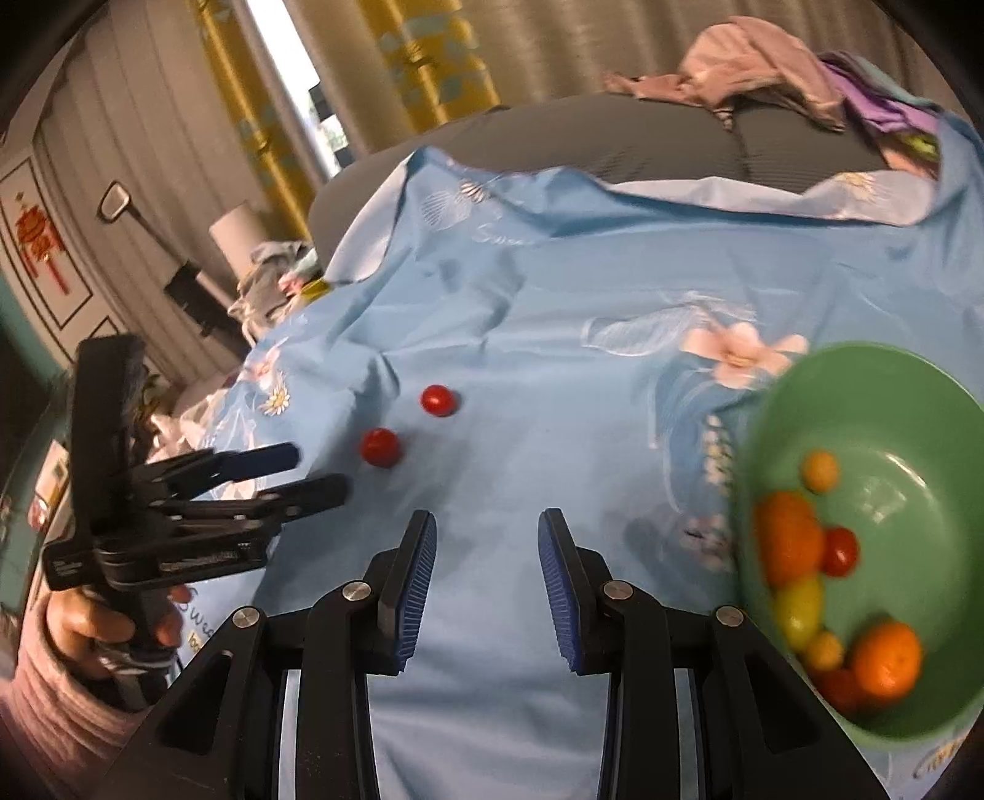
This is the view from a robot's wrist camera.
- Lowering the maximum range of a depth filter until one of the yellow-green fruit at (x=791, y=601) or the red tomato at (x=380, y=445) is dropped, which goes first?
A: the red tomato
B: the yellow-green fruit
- A
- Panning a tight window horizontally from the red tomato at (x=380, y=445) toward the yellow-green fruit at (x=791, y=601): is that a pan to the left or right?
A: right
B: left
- A
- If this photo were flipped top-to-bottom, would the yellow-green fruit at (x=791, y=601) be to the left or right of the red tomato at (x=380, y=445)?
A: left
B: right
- B
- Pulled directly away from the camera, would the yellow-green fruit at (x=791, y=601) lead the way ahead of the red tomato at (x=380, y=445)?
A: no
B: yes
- A
